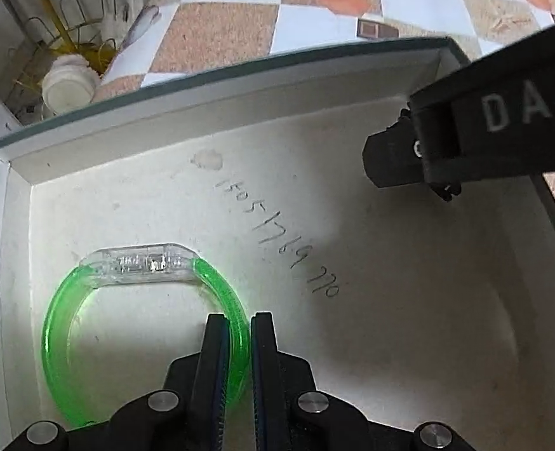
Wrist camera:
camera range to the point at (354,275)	5.6 inches
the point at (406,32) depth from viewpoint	8.0 inches
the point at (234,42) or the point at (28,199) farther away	the point at (234,42)
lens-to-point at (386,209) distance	6.0 inches
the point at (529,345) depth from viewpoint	5.1 inches
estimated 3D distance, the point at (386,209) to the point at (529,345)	3.3 inches
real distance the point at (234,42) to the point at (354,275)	5.6 inches
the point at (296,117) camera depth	6.8 inches
